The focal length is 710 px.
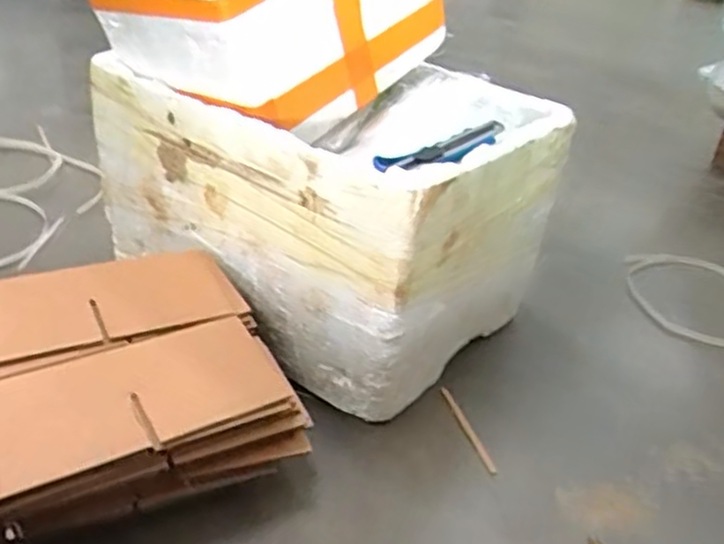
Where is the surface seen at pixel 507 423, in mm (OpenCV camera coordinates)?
(173, 180, 840)

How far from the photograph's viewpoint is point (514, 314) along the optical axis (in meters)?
1.002

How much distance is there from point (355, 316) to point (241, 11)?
31.9cm

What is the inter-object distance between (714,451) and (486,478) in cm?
29.6

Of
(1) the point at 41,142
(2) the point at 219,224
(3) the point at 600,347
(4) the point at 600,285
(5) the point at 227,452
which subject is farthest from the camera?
(1) the point at 41,142

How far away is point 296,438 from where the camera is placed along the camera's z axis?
66.9 cm

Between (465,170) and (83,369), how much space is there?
1.319ft

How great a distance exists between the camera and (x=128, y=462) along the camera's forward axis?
582 millimetres

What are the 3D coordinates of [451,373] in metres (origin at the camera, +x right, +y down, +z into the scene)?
(0.112, 0.127, 0.888)

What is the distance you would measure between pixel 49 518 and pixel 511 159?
0.549 metres

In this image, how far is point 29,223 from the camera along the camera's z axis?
1.079m

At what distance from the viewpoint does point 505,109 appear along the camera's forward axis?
876mm

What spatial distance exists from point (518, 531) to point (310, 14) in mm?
562

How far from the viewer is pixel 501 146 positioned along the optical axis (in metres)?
0.741

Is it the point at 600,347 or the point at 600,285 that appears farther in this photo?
the point at 600,285

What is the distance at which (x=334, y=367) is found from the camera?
2.549 feet

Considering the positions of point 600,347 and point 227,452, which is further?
point 600,347

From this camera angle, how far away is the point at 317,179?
26.99 inches

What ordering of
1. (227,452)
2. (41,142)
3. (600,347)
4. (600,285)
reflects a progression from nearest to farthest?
(227,452) < (600,347) < (600,285) < (41,142)

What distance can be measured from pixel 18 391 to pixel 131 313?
0.446ft

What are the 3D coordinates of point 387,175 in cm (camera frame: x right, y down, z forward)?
(2.3, -8.7, 63.9)

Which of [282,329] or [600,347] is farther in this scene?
[600,347]

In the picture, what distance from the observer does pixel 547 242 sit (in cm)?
126.0
